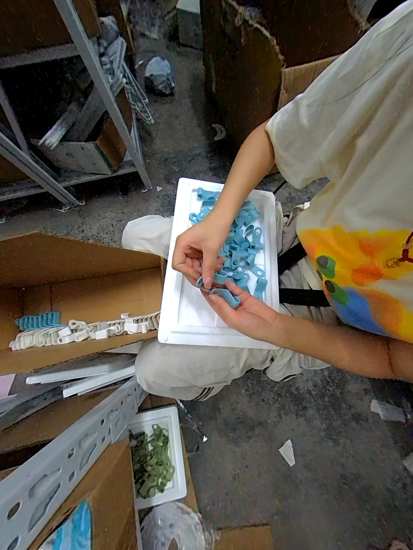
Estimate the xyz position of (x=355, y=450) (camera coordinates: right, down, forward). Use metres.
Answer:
(0.556, 0.654, 0.666)

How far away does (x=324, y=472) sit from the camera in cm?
64.7

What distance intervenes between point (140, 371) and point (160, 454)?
1.219 ft

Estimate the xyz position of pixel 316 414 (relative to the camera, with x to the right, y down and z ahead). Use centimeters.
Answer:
(42.7, 54.0, 69.1)

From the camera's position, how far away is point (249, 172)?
292 mm

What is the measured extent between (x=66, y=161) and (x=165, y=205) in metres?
0.431

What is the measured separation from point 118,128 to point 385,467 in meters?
1.608

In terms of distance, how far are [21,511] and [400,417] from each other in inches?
42.04

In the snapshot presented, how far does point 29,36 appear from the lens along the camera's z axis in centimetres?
39.7

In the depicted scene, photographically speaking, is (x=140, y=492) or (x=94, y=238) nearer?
(x=140, y=492)

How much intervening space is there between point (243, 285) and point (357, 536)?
1012 mm

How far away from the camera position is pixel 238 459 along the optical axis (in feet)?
2.174

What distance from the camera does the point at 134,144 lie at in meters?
0.789

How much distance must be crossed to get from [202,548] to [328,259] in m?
0.860

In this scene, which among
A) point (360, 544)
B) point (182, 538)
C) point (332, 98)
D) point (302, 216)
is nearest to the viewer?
point (332, 98)

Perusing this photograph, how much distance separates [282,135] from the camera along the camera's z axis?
273 millimetres

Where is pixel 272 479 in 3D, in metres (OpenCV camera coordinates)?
(0.237, 0.741, 0.647)

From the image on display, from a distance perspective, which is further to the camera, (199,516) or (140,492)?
(199,516)

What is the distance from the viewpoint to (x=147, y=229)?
1.229 feet

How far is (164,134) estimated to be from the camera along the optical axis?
80.4 cm

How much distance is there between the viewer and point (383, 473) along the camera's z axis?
0.641m

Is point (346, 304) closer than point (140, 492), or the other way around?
point (346, 304)

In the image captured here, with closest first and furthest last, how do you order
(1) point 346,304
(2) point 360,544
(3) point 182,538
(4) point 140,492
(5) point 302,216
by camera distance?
(1) point 346,304 < (5) point 302,216 < (4) point 140,492 < (3) point 182,538 < (2) point 360,544
